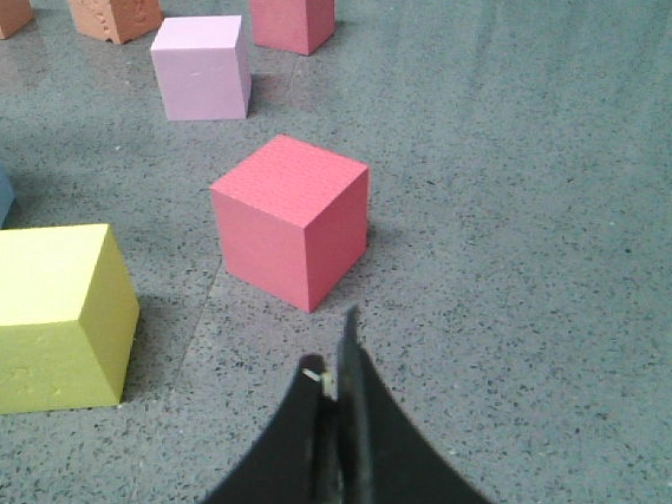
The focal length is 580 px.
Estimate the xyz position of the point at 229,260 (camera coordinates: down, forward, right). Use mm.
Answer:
(5, 326, -60)

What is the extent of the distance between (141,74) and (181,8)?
0.159 metres

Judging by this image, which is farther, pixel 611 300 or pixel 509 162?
pixel 509 162

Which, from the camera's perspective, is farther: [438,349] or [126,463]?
[438,349]

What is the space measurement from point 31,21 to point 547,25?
1.768ft

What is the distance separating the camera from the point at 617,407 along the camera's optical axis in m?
0.272

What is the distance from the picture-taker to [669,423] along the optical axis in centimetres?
26.6

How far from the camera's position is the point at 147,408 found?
272 mm

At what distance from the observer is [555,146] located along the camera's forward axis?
0.428 meters

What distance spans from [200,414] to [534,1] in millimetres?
580

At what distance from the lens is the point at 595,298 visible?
12.61 inches

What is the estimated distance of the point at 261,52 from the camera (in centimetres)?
55.3

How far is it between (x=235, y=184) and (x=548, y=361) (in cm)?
17.9

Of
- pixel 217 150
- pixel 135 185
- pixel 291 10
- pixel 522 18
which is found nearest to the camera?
pixel 135 185

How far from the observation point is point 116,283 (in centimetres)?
27.9

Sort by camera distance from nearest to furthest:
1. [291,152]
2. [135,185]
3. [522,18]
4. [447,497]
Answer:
[447,497], [291,152], [135,185], [522,18]

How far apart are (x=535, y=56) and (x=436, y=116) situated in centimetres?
14.9

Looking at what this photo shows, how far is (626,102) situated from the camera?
47.5 cm

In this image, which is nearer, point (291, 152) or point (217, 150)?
point (291, 152)

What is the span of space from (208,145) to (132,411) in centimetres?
22.5

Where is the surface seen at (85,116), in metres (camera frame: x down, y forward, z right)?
(-0.110, 0.468, -0.203)

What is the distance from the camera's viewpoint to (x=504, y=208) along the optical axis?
0.377 meters

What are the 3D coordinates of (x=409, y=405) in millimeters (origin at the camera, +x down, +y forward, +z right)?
(71, 273, 34)
